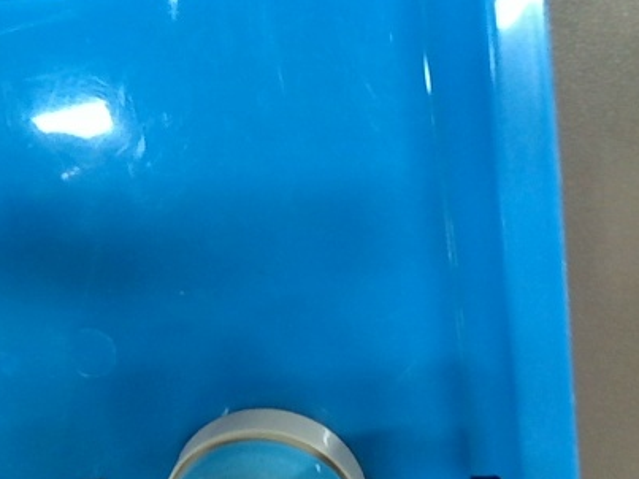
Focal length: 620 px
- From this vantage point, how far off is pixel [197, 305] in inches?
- The depth is 7.2 inches.
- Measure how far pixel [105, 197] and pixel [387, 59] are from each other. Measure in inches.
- It comes to 3.5 inches.
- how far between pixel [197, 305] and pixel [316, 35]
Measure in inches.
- They're about 3.3 inches apart.
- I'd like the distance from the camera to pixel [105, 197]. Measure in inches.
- 7.1 inches, roughly.
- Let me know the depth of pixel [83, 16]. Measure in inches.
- That's 6.7 inches.
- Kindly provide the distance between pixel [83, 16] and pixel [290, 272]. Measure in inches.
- They're about 3.6 inches apart.
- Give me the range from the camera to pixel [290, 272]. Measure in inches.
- 7.0 inches from the camera.
